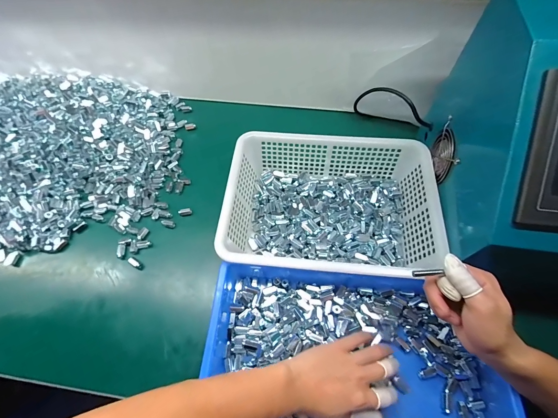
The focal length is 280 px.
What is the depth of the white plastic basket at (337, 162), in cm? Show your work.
Edge pixels: (221, 206), (444, 221)
Actual size ≈ 37.2 cm
Size in pixels = √((444 − 221)² + (221 − 206)²) = 224 px
Depth = focal length × actual size / size in pixels = 280 × 37.2 / 224 = 46.5 cm
